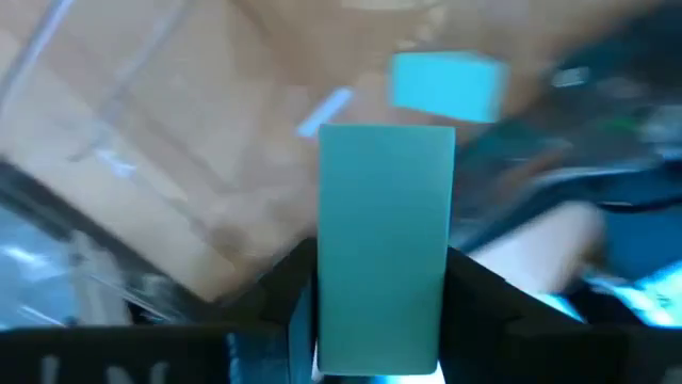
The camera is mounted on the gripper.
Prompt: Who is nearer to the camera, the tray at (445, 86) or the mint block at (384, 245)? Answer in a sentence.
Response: Depth-wise, of the tray at (445, 86) and the mint block at (384, 245), the nearer is the mint block.

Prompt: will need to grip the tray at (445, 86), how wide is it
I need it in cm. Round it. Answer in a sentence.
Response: The real-world width of the tray at (445, 86) is close to 4 centimetres.

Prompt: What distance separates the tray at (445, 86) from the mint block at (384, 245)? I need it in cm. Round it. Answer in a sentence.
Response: Going straight from the tray at (445, 86) to the mint block at (384, 245) covers 16 centimetres.

